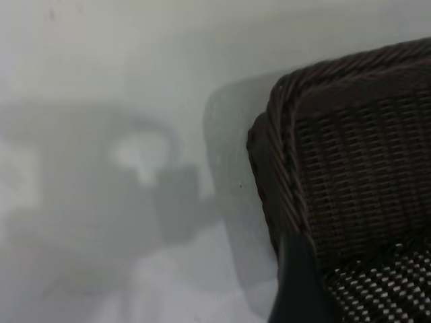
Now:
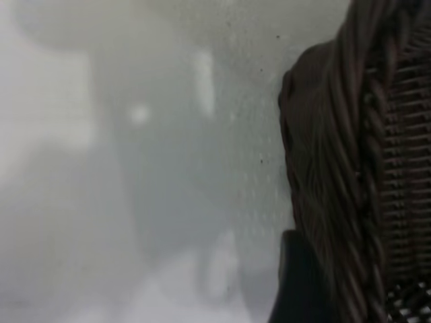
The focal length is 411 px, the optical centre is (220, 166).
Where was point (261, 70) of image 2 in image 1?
[234, 128]
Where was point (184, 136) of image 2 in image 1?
[189, 174]
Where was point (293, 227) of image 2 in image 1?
[267, 229]
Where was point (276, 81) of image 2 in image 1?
[244, 135]
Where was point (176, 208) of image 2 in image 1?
[188, 222]
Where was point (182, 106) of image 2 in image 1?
[187, 155]
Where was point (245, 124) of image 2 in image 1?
[227, 163]
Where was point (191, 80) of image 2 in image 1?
[191, 138]
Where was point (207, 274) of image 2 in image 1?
[212, 268]
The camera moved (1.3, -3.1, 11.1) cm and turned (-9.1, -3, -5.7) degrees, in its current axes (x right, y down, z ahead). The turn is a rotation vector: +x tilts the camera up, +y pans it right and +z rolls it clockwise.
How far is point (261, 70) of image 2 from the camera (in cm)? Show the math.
Match in image 1: (234, 128)
Lens distortion: small
Corrected for the turn = (234, 128) rotated by (9.1, 3, 5.7) degrees = (263, 63)
Disparity in y = 63 − 70 = -7 px, too small to triangulate
Depth by eye ≈ 21.0 cm
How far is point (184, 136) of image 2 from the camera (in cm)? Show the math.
Match in image 1: (189, 174)
Lens distortion: small
Corrected for the turn = (189, 174) rotated by (9.1, 3, 5.7) degrees = (213, 106)
Disparity in y = 106 − 136 = -30 px
Pixels from centre = 106 − 166 = -60 px
Depth = (focal length × move down − pixels from centre × move ahead) / disparity = (411 × (-3.1) − (-60) × 11.1) / (-30) = (-1274.1 − (-666)) / (-30) = -608.1 / (-30) = 20.3 cm
